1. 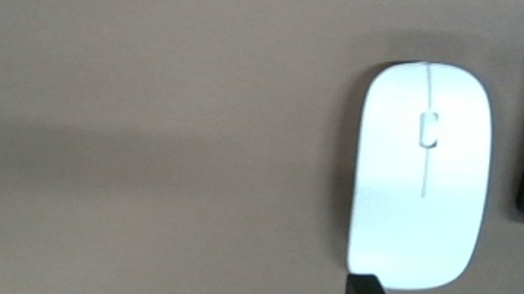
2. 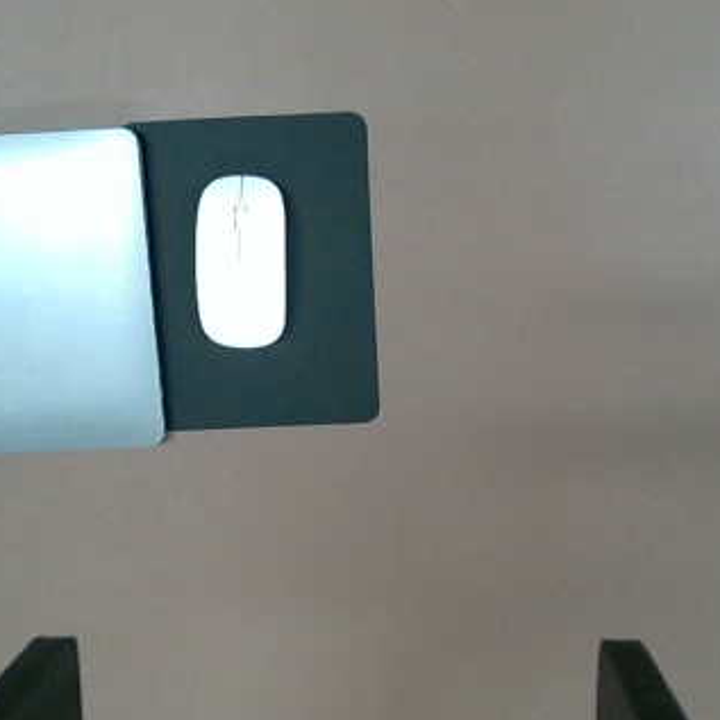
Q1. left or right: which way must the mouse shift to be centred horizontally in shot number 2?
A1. right

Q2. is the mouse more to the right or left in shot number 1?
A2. right

